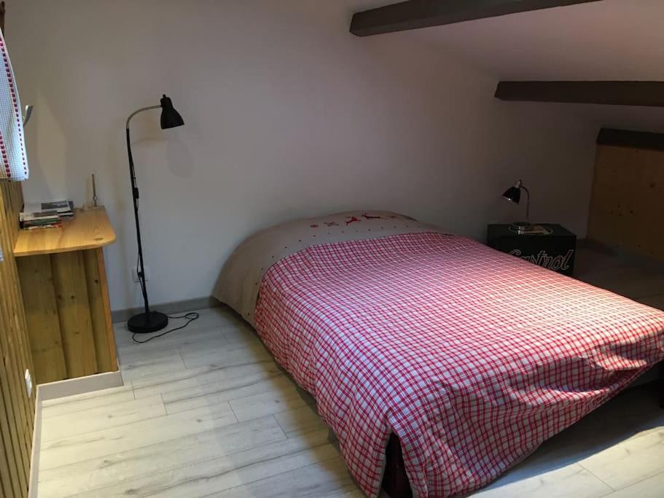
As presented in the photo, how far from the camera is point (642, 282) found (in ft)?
13.0

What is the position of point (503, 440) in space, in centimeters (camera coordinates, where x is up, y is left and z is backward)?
(-69, -62, -205)

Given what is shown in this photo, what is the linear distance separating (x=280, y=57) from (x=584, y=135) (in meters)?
2.60

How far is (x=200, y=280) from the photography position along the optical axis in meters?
3.50

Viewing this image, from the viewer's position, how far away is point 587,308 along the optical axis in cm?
246

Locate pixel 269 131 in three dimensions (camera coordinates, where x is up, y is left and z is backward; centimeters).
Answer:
(72, 38, -345)

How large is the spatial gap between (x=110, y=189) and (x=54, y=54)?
29.0 inches

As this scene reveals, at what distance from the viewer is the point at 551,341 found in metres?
2.17

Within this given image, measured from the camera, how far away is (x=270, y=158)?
11.5 ft

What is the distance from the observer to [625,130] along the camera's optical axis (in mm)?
4363

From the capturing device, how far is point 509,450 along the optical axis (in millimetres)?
2070

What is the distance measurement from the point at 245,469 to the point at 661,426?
1730 mm

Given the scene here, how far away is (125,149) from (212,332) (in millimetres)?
1133

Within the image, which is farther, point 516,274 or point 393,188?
point 393,188

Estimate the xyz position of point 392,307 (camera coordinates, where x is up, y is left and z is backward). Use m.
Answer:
(-0.26, -0.27, -2.49)

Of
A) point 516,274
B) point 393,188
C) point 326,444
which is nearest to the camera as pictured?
point 326,444

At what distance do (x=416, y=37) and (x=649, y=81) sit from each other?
4.58ft

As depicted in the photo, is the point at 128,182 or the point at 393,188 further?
the point at 393,188

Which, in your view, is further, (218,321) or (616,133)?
(616,133)

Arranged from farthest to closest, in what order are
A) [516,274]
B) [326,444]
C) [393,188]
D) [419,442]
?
1. [393,188]
2. [516,274]
3. [326,444]
4. [419,442]

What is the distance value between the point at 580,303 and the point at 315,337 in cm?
120

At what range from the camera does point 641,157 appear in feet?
13.9

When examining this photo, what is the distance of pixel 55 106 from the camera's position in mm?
2941
